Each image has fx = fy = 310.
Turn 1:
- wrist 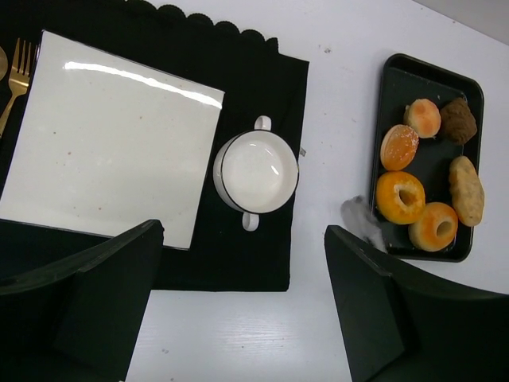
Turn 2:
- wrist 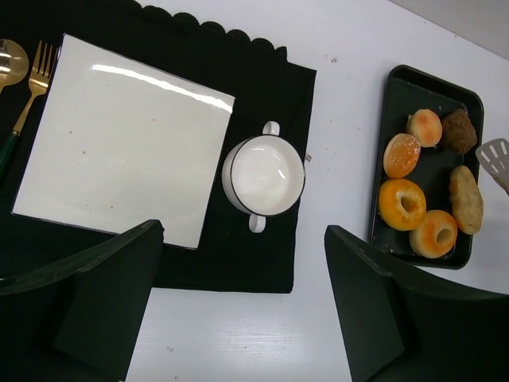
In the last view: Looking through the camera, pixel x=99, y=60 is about 37.1 cm away.
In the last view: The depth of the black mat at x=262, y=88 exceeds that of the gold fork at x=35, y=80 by 10.1 cm.
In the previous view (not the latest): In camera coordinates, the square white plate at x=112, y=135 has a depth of 37.4 cm.
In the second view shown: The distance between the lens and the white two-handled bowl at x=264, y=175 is 44.0 cm.
